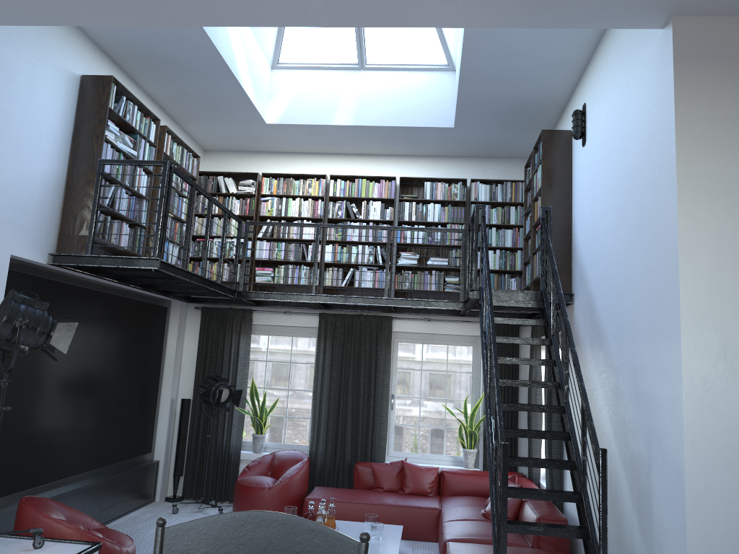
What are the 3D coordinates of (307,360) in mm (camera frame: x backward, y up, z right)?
(-8265, -1409, -797)

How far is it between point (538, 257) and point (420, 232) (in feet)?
6.54

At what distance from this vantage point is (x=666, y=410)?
3.52 m

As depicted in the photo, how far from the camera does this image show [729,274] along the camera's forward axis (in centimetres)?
339

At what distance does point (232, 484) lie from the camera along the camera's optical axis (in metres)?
7.81

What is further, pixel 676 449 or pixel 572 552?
pixel 572 552

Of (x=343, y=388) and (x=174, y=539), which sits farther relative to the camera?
(x=343, y=388)

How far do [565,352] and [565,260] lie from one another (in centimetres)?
148

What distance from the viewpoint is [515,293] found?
19.5 feet

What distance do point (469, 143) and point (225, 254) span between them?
11.1 ft

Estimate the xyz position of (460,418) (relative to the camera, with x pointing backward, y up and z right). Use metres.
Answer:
(-7.96, -2.08, 1.13)

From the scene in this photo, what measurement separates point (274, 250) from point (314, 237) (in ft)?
1.75

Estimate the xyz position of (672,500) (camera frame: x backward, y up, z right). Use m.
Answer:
(-3.38, -1.32, 1.60)

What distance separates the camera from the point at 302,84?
25.2 ft

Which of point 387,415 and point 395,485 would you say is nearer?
point 395,485

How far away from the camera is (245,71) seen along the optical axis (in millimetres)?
6740

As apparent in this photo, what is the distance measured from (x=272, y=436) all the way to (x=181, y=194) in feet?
10.7

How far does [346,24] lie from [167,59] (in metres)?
2.83

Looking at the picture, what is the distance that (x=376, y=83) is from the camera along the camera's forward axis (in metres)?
7.60

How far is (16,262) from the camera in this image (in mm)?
5077

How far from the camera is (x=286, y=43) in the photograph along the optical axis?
7.50 meters

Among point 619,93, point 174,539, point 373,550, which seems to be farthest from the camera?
point 373,550

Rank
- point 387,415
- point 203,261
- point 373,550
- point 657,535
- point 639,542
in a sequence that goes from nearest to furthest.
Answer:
1. point 657,535
2. point 639,542
3. point 373,550
4. point 203,261
5. point 387,415
